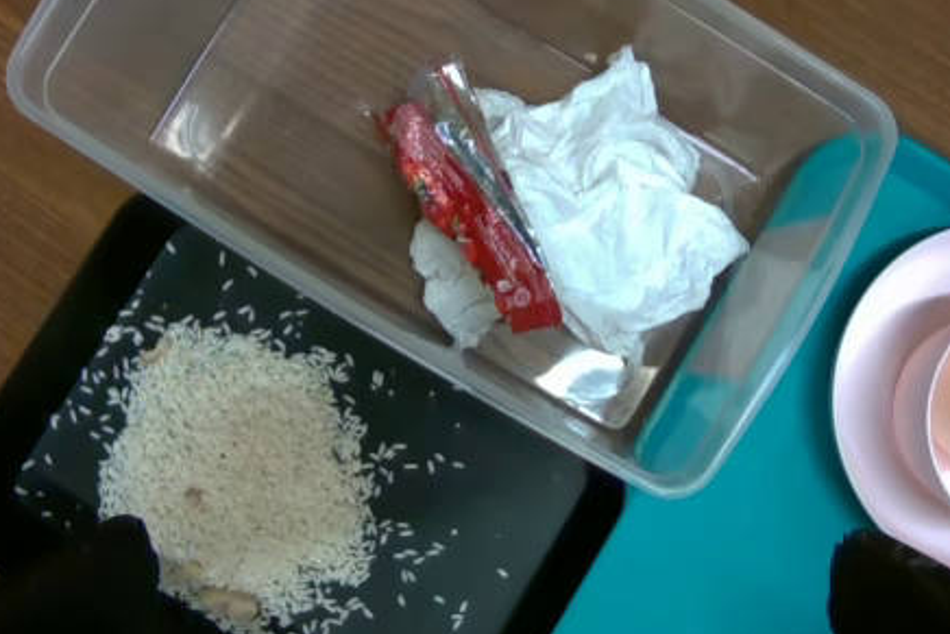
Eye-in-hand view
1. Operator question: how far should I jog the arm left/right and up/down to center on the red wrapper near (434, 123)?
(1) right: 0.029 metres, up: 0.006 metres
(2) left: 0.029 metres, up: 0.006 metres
2
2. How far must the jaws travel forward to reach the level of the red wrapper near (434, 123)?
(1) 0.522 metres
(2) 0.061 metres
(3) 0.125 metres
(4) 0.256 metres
4
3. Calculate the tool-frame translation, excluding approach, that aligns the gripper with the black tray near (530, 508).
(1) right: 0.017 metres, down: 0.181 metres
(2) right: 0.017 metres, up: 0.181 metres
1
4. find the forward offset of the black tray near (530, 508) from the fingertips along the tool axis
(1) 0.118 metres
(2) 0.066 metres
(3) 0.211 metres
3
